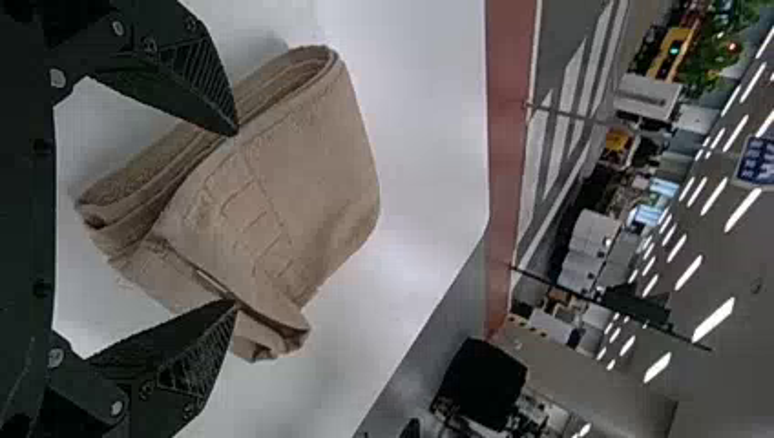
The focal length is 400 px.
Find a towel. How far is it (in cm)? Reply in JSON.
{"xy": [232, 218], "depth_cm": 27.2}
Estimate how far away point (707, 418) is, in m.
3.735
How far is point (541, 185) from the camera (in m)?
4.776
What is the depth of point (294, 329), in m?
0.336
